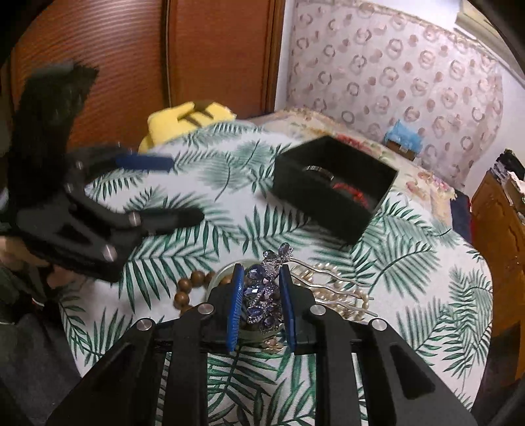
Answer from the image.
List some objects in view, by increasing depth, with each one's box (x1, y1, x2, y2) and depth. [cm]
- black box: [272, 136, 398, 245], 21.5 cm
- red bracelet: [332, 182, 369, 209], 26.4 cm
- silver bracelet: [303, 165, 334, 182], 28.8 cm
- yellow plush toy: [138, 101, 236, 152], 54.6 cm
- blue tissue pack: [384, 120, 422, 154], 141.0 cm

